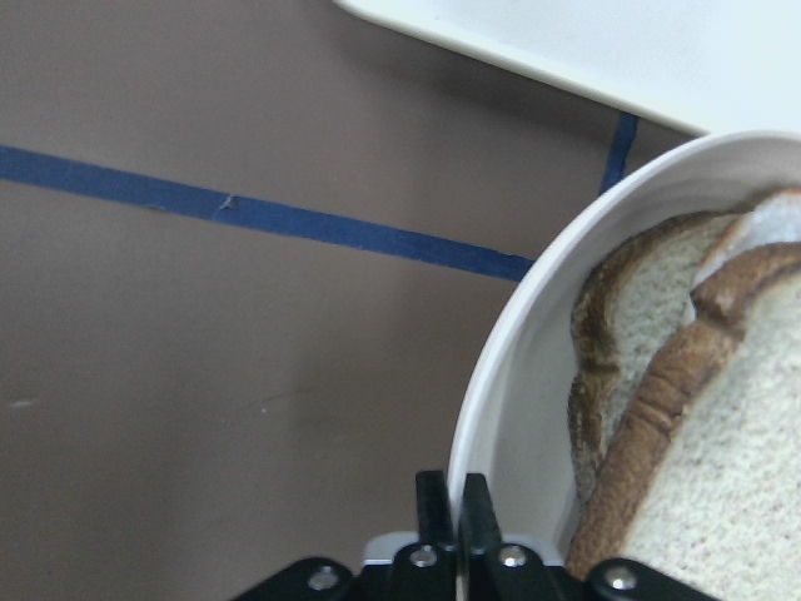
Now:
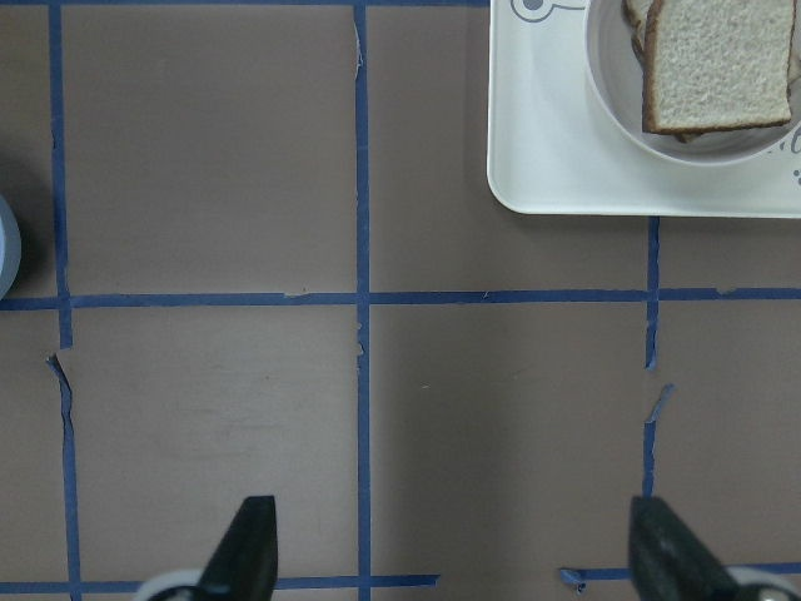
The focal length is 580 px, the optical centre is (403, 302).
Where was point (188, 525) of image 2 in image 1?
out of view
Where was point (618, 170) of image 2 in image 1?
out of view
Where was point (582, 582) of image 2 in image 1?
out of view
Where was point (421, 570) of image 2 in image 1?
out of view
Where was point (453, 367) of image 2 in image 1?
[108, 367]
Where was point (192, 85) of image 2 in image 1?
out of view
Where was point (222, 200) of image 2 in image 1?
out of view
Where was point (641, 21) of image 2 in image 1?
out of view
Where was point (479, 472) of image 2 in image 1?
out of view
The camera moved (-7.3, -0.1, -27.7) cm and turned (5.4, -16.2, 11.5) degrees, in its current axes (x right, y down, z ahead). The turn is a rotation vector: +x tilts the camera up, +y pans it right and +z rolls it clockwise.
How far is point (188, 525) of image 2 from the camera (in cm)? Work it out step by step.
In image 1: out of view, so can't triangulate
Depth ≈ 47.9 cm
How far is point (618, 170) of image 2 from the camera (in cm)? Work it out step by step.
In image 1: out of view, so can't triangulate
Depth ≈ 47.6 cm
